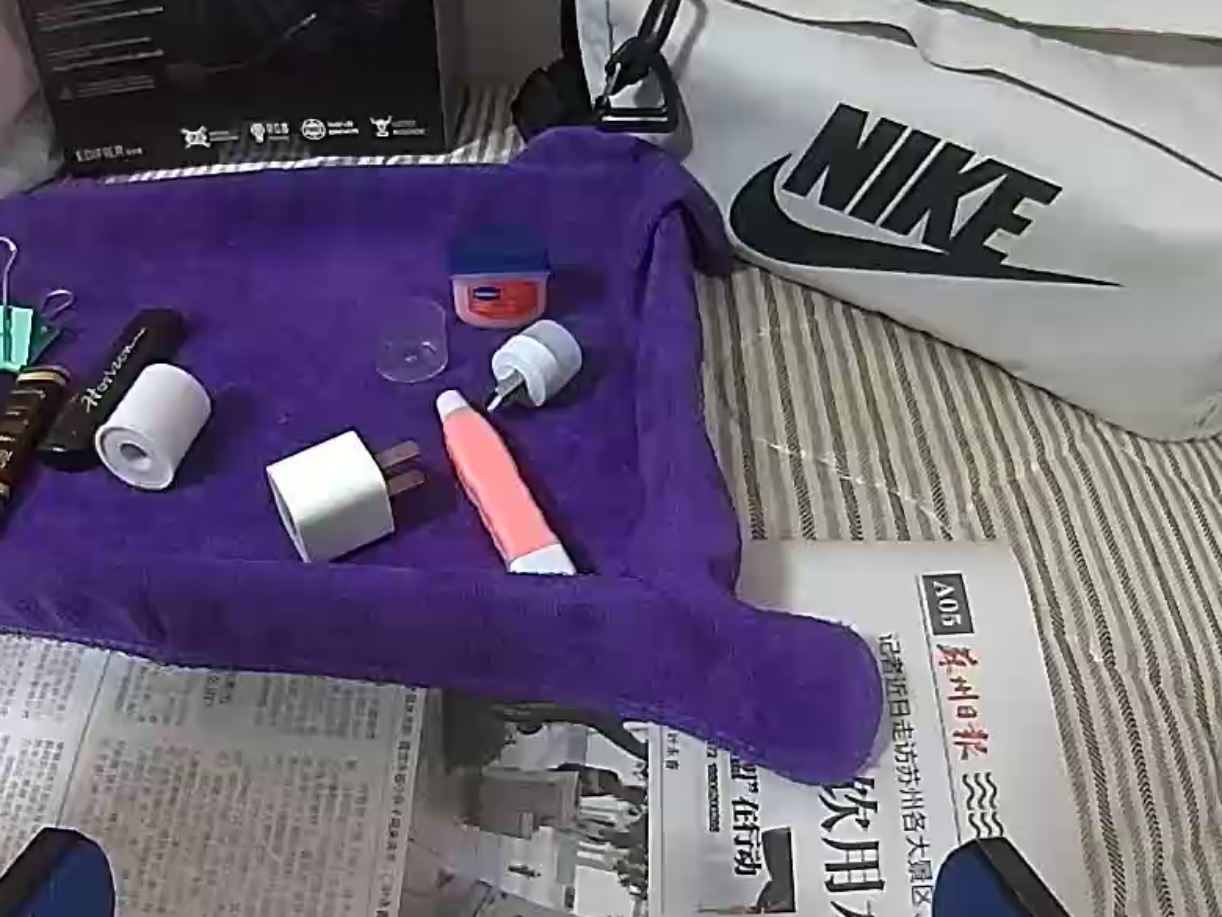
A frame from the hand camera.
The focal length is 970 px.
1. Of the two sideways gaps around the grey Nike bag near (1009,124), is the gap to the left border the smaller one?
no
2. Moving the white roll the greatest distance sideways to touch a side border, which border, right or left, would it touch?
right
